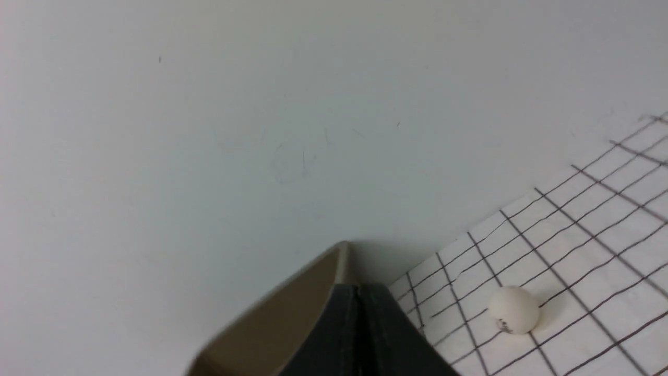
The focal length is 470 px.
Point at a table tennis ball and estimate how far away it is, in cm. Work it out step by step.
Pixel: (513, 304)
Endpoints: (498, 290), (530, 330)
Span in the image = √((530 − 498)² + (330 − 290)²) = 51 px
Actual span ≈ 4.6 cm
Distance = focal length × actual span ÷ span in the image = 470 × 4.6 ÷ 51 = 42.4 cm
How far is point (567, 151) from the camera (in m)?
0.557
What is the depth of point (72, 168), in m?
0.589
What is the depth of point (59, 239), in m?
0.625
